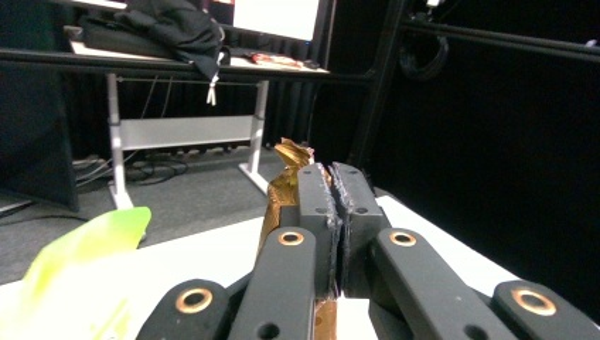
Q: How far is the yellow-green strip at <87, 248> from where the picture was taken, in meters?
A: It's roughly 0.131m from the lens.
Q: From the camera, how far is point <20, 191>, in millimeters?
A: It's about 1212mm away.
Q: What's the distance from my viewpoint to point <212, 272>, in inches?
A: Somewhere near 14.3in.
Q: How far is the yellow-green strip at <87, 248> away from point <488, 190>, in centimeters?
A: Somewhere around 131.0cm.
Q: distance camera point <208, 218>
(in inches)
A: The depth is 58.2in.
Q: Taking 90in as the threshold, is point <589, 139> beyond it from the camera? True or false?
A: False
